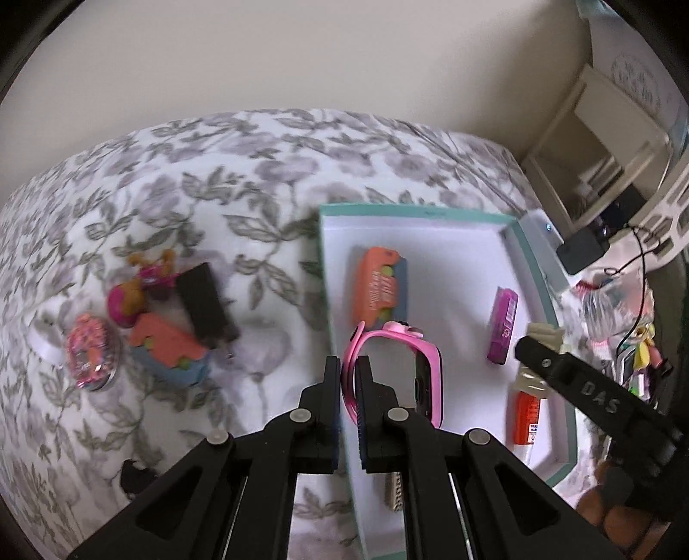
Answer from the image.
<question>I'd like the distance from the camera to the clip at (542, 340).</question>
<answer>142 mm.</answer>
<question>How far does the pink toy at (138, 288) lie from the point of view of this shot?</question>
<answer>164 mm.</answer>
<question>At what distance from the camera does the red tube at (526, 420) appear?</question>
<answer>172 mm.</answer>
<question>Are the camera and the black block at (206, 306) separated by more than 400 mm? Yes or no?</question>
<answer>No.</answer>
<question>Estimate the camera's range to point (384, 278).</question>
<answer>201 mm.</answer>
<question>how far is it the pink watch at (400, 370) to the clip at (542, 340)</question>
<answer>111 mm.</answer>
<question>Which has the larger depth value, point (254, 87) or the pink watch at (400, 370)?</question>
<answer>Point (254, 87).</answer>
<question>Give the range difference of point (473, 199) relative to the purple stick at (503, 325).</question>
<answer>81 mm.</answer>
